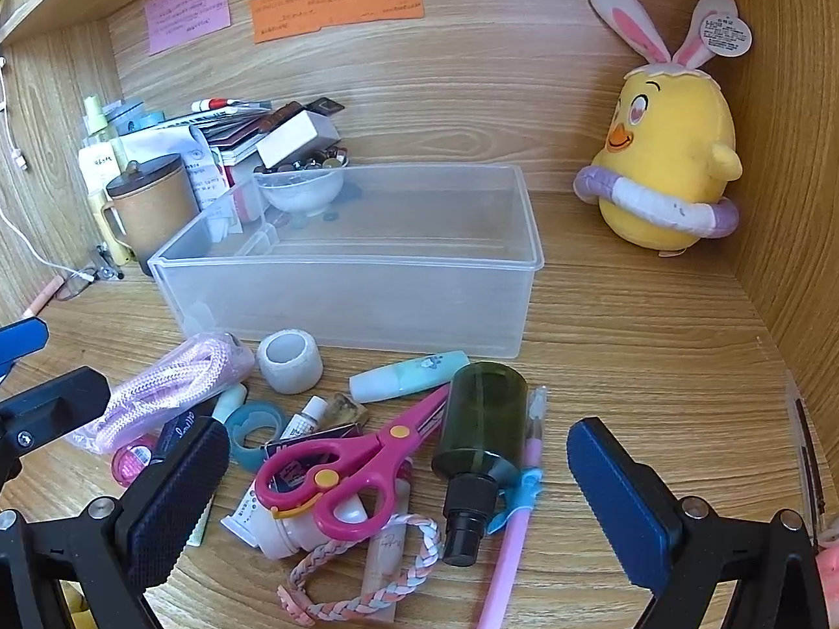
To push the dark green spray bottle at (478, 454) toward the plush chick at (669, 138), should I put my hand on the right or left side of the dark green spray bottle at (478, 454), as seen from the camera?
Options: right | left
left
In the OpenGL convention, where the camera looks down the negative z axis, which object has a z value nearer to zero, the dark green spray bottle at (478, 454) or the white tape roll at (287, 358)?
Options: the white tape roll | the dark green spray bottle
the dark green spray bottle
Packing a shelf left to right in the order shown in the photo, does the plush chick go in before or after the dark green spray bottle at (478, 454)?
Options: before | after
after
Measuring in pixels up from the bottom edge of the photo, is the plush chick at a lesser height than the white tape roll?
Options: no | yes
no
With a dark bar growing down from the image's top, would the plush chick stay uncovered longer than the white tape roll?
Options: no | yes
no
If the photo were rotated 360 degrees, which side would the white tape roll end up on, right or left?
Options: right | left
left
